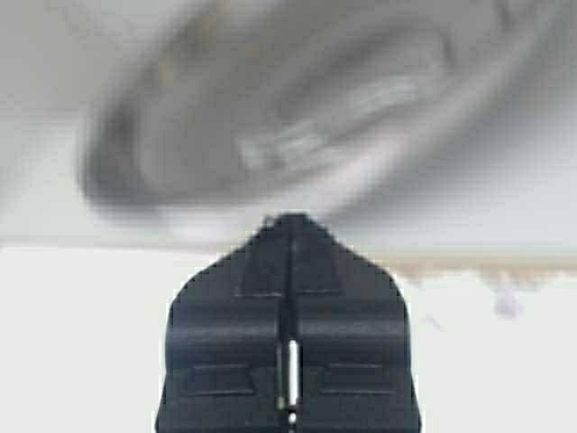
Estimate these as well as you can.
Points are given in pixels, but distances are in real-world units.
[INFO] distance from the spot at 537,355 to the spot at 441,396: 90 mm
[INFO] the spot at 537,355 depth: 487 mm
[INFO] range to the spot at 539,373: 475 mm
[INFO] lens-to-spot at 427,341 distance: 547 mm
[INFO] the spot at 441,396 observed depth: 506 mm
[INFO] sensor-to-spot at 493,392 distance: 485 mm
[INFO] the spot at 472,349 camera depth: 519 mm
